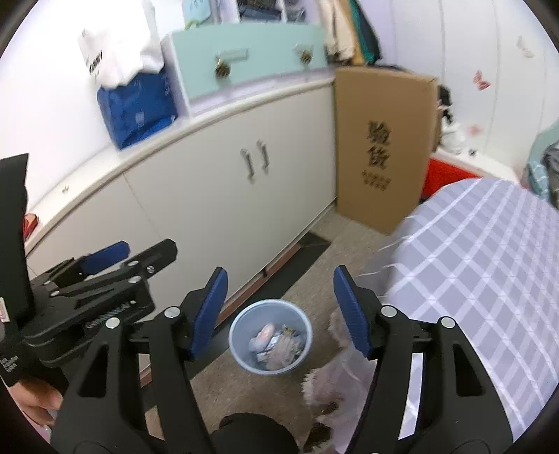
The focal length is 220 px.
Along the camera's viewing axis, how much farther is the spot at pixel (x=403, y=165) than the spot at pixel (x=305, y=371)?
6.4 inches.

Distance of the spot at pixel (x=276, y=343) from the lens?
26.3 inches.

Let me know whether the spot at pixel (x=134, y=286) is farther from the camera than 2 inches.
Yep.

Using depth, how far is the spot at pixel (x=441, y=301) from the spot at pixel (x=350, y=207)?
42.4 inches.

